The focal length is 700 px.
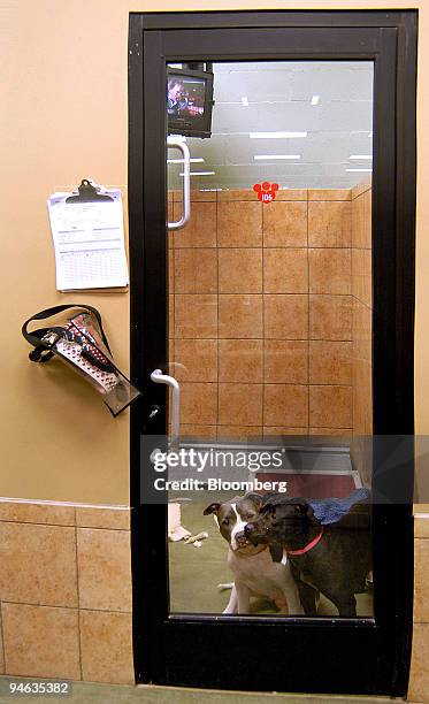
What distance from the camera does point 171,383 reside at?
7.27 feet

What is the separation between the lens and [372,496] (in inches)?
87.9

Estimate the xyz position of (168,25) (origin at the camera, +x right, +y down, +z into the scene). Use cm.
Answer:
(-14, -102, 217)

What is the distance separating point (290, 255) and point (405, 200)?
0.39 metres

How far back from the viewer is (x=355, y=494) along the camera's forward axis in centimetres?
225

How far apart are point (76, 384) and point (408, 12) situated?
1.57 m

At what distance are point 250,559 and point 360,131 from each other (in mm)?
1410

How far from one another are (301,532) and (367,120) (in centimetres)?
132

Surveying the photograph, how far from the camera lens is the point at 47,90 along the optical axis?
2227 mm

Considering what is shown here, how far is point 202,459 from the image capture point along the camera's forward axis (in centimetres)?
226

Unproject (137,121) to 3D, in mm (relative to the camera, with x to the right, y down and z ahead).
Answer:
(-244, -729, 2199)

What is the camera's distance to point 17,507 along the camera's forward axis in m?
2.32

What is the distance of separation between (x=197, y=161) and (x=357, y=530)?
129 cm

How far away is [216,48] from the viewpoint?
2.17 meters

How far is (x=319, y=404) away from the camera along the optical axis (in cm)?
223

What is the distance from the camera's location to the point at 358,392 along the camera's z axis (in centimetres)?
223

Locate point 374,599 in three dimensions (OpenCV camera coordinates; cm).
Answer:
(52, 81, 226)

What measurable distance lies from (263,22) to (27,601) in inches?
79.7
